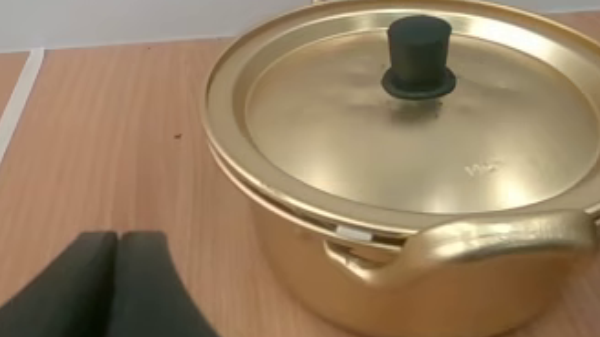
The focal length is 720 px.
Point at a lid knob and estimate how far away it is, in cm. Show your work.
Location: (419, 39)
Edge pixels: (418, 15), (418, 99)
Apparent size = 99 − 15 = 84 px
True size ≈ 3.2 cm
Distance from the camera = focal length × true size / apparent size = 720 × 3.2 / 84 = 27.4 cm
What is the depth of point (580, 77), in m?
0.284
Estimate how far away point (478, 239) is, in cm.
18.8
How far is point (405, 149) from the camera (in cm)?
25.0
